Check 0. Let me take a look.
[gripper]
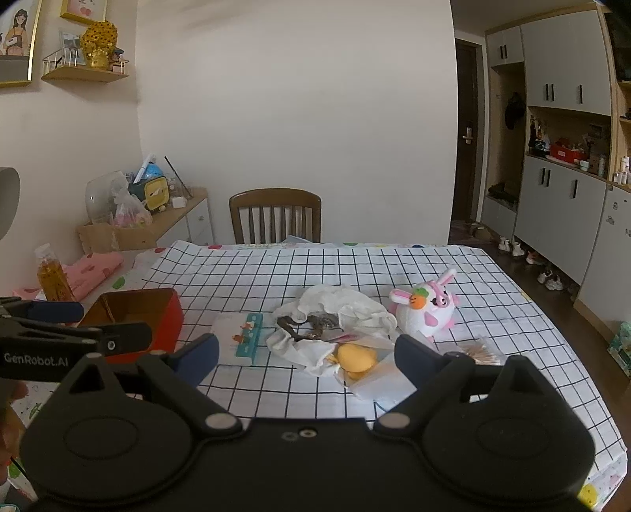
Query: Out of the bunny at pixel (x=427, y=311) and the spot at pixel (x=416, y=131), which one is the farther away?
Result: The spot at pixel (x=416, y=131).
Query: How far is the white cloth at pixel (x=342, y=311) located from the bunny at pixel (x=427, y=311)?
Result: 13.5 cm.
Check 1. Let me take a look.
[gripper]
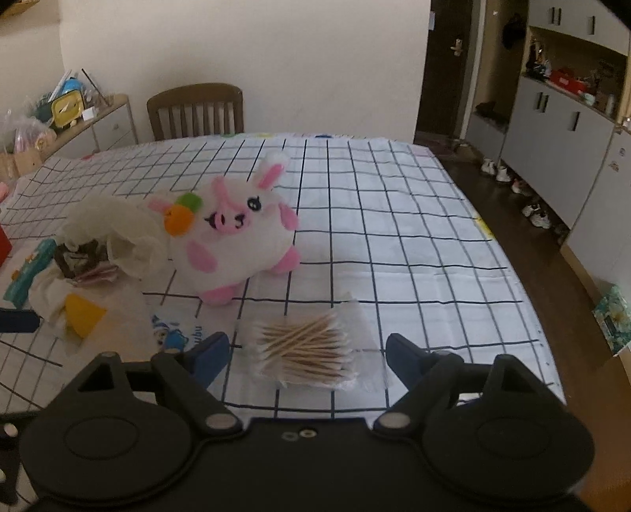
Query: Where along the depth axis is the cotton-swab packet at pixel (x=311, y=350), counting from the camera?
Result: 19.3 cm.
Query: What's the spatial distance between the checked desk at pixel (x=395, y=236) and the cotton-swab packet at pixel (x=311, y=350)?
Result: 17.5 cm.
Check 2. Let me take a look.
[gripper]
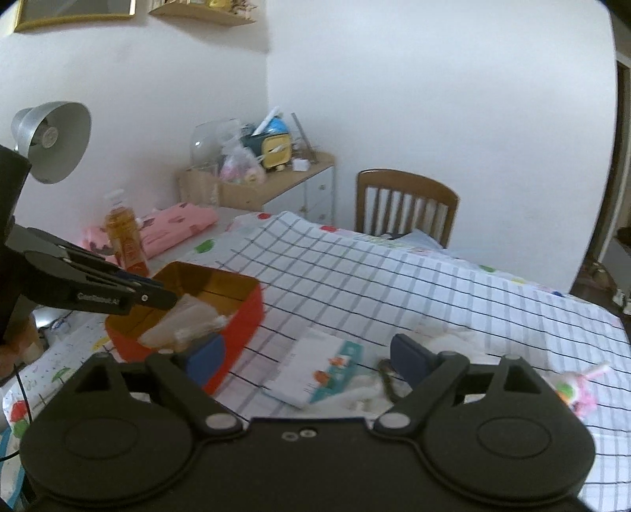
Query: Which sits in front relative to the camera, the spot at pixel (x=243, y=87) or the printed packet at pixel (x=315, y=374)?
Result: The printed packet at pixel (x=315, y=374).
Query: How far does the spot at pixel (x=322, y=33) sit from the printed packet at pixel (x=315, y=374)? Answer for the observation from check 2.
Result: 132.1 cm.
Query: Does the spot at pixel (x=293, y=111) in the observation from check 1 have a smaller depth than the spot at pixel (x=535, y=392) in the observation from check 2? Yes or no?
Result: No.
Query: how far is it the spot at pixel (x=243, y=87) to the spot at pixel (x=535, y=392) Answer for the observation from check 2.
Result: 134.0 cm.
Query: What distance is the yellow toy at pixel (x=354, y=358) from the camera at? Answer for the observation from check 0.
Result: 38.8 cm.
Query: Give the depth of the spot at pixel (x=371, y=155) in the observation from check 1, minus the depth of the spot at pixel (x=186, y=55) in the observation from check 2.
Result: -28.8 cm.
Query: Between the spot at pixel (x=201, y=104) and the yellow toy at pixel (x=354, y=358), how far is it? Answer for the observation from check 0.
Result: 134.1 cm.
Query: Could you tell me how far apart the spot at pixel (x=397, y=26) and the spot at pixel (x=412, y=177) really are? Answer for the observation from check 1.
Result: 93.6 cm.
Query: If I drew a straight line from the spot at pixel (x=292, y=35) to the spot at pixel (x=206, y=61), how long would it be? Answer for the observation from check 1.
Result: 35.6 cm.
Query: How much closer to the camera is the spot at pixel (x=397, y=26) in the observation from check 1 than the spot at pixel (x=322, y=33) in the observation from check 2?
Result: 15.3 cm.
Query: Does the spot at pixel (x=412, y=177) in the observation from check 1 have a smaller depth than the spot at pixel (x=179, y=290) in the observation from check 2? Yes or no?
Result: Yes.
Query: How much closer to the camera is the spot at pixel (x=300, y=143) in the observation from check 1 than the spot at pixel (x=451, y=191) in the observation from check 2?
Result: 48.9 cm.
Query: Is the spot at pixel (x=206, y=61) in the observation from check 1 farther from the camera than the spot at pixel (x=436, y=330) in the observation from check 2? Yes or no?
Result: Yes.
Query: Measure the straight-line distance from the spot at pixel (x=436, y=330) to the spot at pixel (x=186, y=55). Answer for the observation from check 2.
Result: 109.0 cm.
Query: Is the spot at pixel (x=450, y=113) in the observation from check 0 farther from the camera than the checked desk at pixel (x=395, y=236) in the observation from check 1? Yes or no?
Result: Yes.
